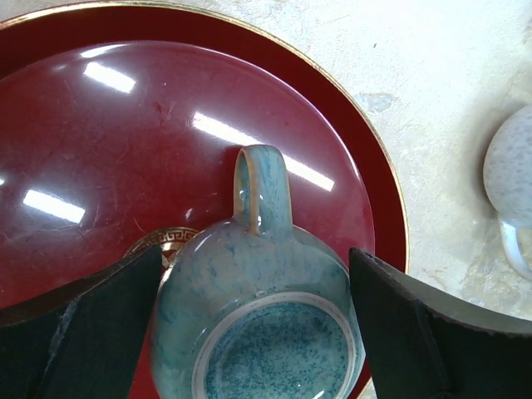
which way does the teal mug near 255,319 move in the image to get to the white mug near 509,157, up or down? Answer: up
From the camera's point of view, does the white mug near 509,157 need to move closer or farther to get to the teal mug near 255,319? Answer: closer
The teal mug near 255,319 is the target. Which way does the white mug near 509,157 have to move in the image to reach it, right or left? Answer: left
